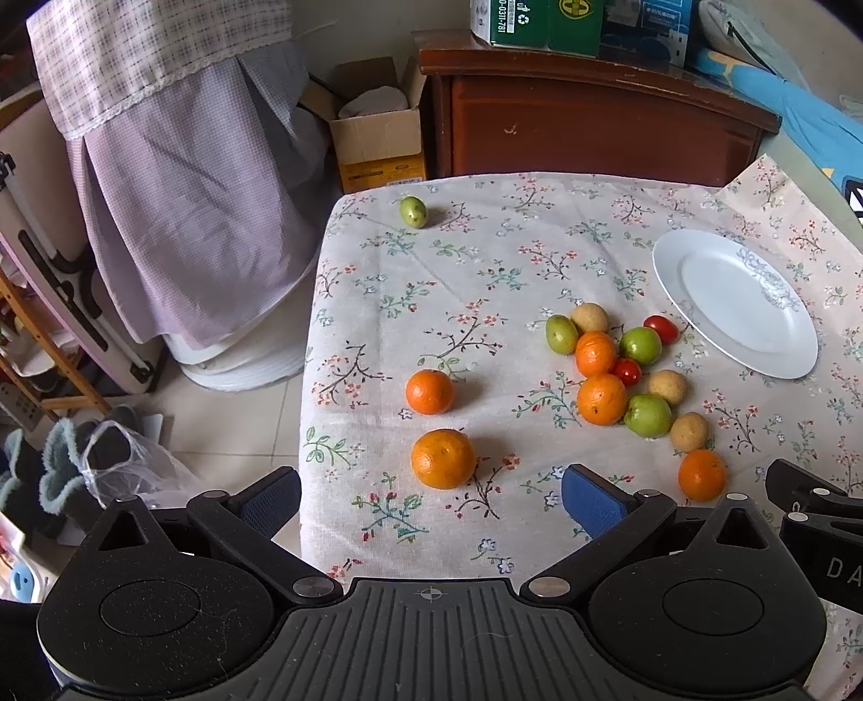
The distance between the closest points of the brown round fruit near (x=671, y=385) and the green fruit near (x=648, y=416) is 1.1 cm.
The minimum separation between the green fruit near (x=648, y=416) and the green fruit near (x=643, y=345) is 3.7 cm.
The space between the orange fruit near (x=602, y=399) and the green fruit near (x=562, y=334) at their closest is 3.7 cm.
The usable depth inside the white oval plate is 1.0 cm.
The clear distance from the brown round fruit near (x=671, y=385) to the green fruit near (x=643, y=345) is 1.3 cm.
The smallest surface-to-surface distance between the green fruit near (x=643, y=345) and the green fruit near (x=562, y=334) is 3.5 cm.
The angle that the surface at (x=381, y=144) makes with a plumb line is 6 deg.
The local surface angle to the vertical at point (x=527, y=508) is 90 deg.
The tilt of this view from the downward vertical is 40 deg.
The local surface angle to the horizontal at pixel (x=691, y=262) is 6 deg.
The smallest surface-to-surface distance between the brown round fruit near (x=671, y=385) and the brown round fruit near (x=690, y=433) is 1.4 cm.
